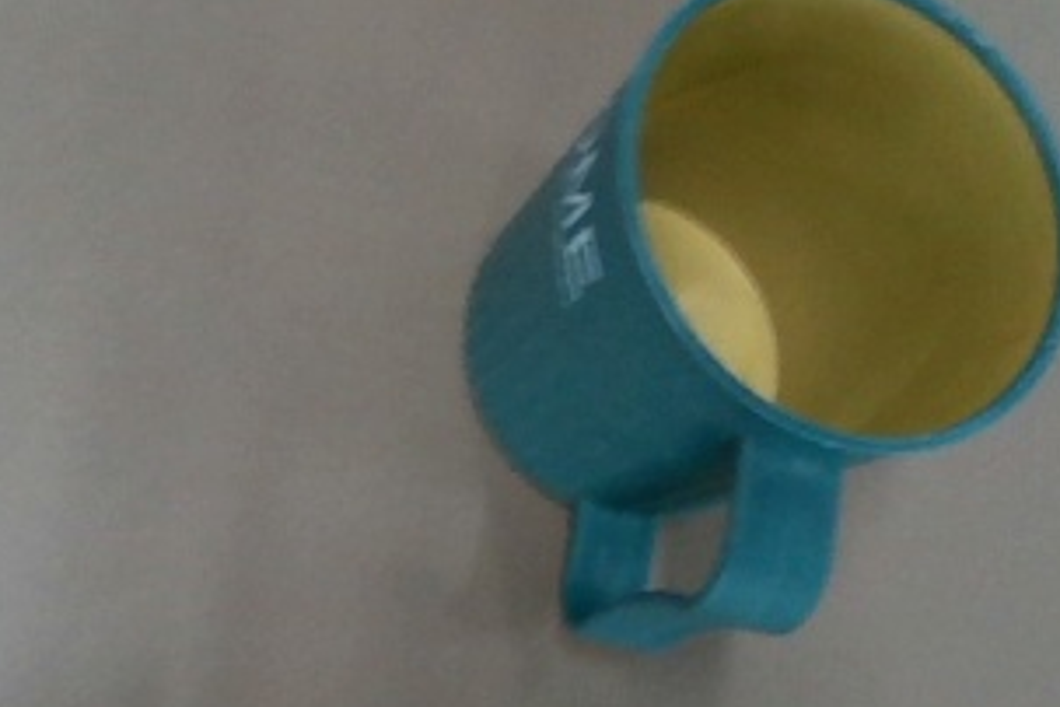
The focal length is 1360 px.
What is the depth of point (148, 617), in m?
0.25
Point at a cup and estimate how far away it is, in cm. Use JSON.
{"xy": [788, 271], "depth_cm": 27.6}
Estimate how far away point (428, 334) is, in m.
0.28
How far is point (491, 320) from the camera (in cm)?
26.2
